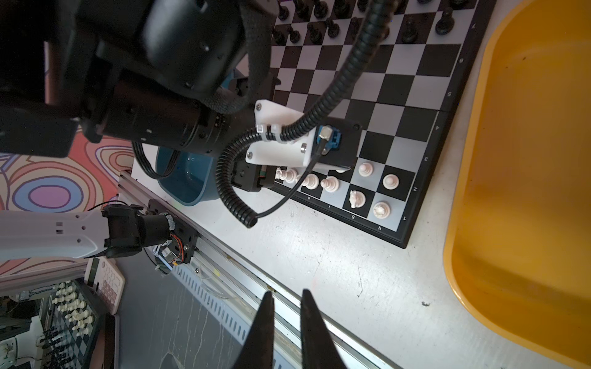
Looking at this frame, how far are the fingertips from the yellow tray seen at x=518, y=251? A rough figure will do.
9 inches
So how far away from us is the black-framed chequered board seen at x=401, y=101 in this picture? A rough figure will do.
9 inches
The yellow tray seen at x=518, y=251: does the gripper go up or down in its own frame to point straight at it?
down
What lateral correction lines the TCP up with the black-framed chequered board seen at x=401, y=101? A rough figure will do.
5 inches right
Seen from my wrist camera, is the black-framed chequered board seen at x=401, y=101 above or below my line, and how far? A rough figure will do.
2 inches up
